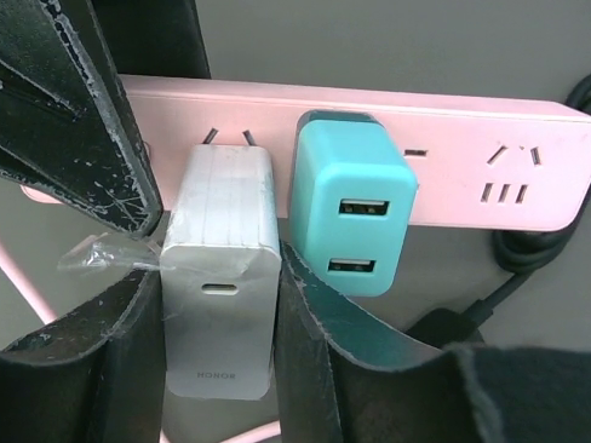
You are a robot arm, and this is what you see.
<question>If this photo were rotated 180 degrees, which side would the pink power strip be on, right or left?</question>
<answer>Left.</answer>
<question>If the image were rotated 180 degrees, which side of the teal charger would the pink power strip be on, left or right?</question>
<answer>Left.</answer>
